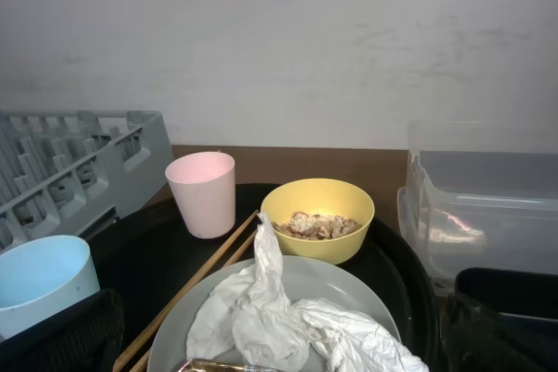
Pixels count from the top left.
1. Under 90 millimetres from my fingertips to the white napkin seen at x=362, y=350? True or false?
False
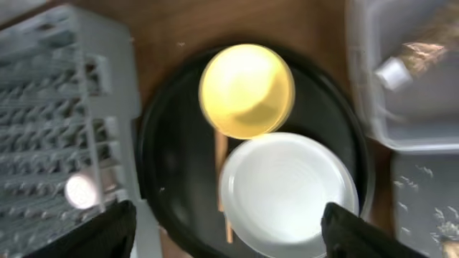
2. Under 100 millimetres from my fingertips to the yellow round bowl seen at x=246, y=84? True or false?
False
